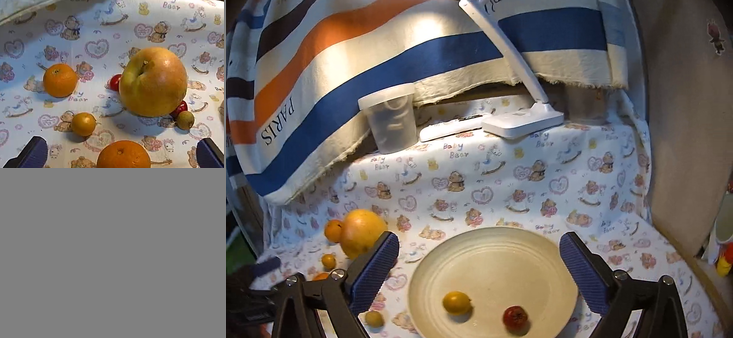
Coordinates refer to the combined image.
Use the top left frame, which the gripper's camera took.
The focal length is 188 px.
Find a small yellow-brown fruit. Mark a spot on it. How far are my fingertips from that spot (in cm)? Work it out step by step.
Where the fingertips would meet: at (119, 134), depth ≈ 13.1 cm
Small yellow-brown fruit: at (83, 123), depth ≈ 20.4 cm
Ahead = object depth − fingertip depth = 20.4 − 13.1 = 7.3 cm
Right of the fingertips ≈ -4.0 cm
Down from the fingertips ≈ 0.8 cm
Straight-line distance = √(ahead² + right² + down²) = √(7.3² + (-4.0)² + 0.8²) = 8.4 cm
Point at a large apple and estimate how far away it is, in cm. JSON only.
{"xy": [153, 81], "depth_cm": 19.7}
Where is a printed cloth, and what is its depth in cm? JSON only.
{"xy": [121, 19], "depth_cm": 25.7}
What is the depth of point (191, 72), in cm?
32.9
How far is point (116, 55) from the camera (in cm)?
29.4
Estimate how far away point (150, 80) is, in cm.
19.8
